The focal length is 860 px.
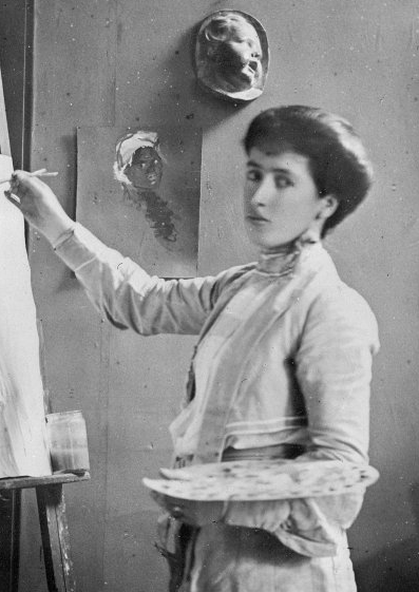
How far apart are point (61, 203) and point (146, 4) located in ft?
1.44

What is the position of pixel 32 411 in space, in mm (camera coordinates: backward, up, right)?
(-1646, -224, -345)

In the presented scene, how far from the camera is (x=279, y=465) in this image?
1.61 m

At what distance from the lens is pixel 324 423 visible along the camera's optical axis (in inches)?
64.2

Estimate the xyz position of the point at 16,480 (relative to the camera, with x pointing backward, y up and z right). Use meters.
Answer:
(-1.53, -0.34, -0.35)

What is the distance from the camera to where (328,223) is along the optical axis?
1739 millimetres

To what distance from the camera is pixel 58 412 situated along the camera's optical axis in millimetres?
1722

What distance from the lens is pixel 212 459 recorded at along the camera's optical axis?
164cm

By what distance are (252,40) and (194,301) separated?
54 centimetres

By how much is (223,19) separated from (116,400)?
803mm

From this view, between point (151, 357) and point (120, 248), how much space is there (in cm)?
23

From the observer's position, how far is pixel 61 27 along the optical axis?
176 centimetres

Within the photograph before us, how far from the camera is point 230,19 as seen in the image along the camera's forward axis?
5.85 ft

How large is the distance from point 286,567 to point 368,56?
3.43 feet

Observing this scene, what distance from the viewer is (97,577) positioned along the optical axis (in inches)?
67.3

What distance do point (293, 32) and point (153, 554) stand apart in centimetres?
110

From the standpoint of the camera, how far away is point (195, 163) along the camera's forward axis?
1763mm

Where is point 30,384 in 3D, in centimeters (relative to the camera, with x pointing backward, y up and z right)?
(-166, -17, -35)
